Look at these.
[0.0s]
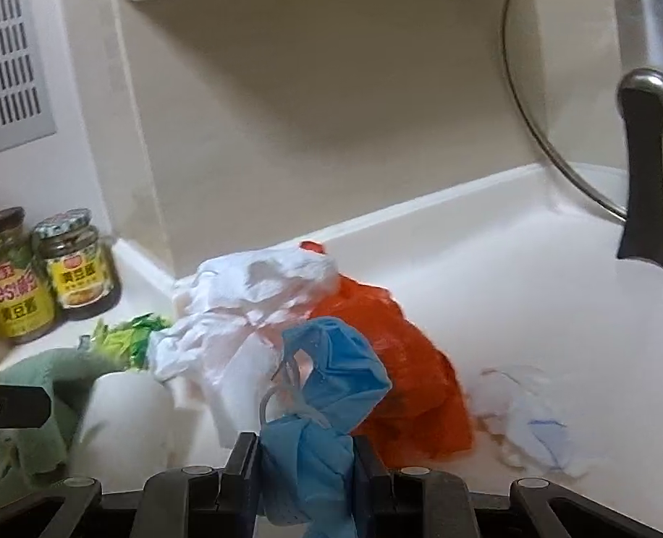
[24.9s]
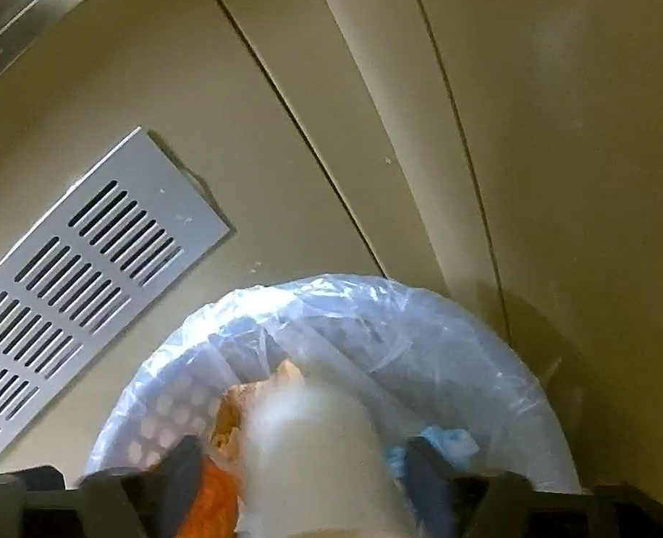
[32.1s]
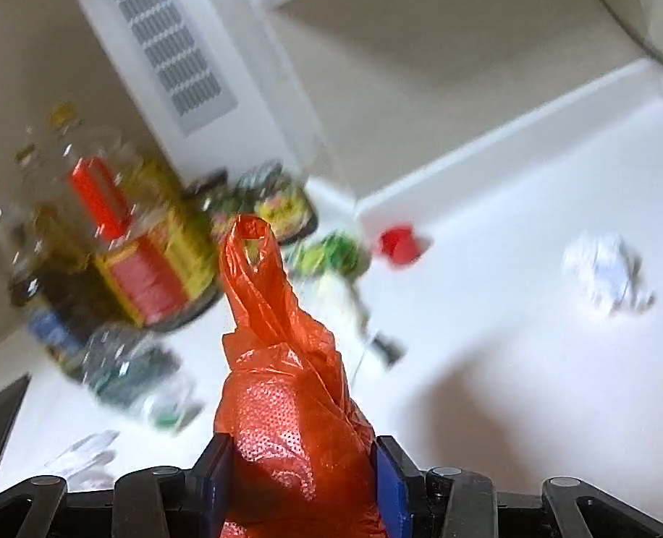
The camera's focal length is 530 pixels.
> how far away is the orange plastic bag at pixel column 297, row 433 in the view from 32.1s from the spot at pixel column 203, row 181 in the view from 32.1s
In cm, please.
57.0 centimetres
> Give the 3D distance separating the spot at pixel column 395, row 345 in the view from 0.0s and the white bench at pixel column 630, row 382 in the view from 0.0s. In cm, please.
15.7 centimetres
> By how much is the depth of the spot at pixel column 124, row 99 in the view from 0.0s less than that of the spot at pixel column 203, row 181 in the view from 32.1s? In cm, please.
31.2 centimetres
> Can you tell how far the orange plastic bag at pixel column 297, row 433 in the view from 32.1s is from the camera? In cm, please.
13.1 centimetres
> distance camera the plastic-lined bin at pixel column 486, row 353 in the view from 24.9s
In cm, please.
21.5 centimetres
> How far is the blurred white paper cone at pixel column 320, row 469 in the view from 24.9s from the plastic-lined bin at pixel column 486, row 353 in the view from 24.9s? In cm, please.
11.7 centimetres
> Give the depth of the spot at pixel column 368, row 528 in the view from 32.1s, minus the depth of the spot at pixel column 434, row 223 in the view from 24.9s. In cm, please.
-23.5 centimetres
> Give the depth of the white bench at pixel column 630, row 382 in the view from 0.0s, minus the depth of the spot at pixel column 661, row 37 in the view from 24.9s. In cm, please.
18.8 centimetres
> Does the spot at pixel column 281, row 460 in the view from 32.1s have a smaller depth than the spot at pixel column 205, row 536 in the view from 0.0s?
No
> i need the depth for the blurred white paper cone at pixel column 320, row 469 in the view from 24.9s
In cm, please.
11.9 centimetres
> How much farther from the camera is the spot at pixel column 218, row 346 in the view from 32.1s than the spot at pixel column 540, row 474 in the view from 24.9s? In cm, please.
35.1 centimetres
